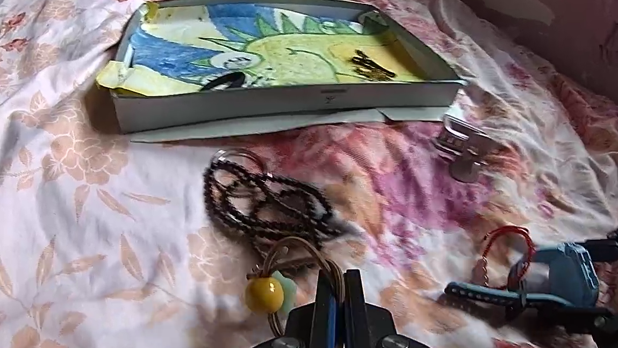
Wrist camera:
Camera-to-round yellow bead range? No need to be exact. Roughly 13 centimetres from the viewpoint.
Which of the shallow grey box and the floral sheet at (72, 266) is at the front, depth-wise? The floral sheet is in front.
